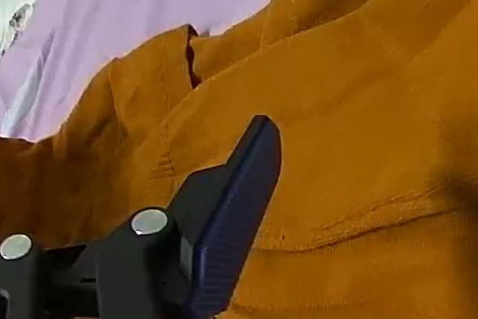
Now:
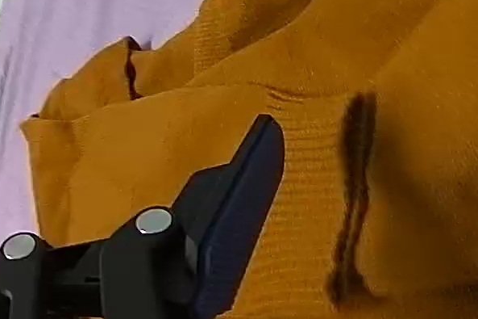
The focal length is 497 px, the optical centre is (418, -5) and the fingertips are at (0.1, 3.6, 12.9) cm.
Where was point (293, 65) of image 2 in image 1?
[352, 44]
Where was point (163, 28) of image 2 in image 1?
[223, 19]
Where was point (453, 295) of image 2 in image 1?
[476, 210]
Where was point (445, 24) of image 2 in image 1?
out of view
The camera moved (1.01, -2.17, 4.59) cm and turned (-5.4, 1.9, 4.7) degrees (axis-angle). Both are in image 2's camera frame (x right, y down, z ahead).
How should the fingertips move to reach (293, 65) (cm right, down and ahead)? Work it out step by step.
Match in image 1: (352, 44)
Lens distortion: small
Without the rotation = (352, 44) rotated by (5.4, -1.9, -4.7) degrees = (338, 3)
Disparity in y = 3 − 65 = -62 px
Pixels from centre = 3 − (-5) = 8 px
Depth = (focal length × move down − pixels from centre × move ahead) ÷ disparity = (497 × (-2.17) − 8 × 4.59) ÷ (-62) = (-1078.49 − 36.72) ÷ (-62) = -1115.21 ÷ (-62) = 18.0 cm
Right of the camera ≈ -4.7 cm
Down from the camera ≈ 2.6 cm
Offset = (right, down, depth) − fingertips = (-4.7, 2.6, 18.0) − (0.1, 3.6, 12.9) = (-4.8, -1.0, 5.1) cm
Is that point where the fingertips would close? no
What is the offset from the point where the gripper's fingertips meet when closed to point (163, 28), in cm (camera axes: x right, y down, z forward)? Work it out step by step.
Match in image 1: (223, 19)
Lens distortion: too large to triangulate
Depth by eye ≈ 26.7 cm
Right of the camera ≈ -15.1 cm
Down from the camera ≈ 1.9 cm
Offset = (right, down, depth) − fingertips = (-15.1, 1.9, 26.7) − (0.1, 3.6, 12.9) = (-15.2, -1.7, 13.8) cm
Is that point where the fingertips would close? no
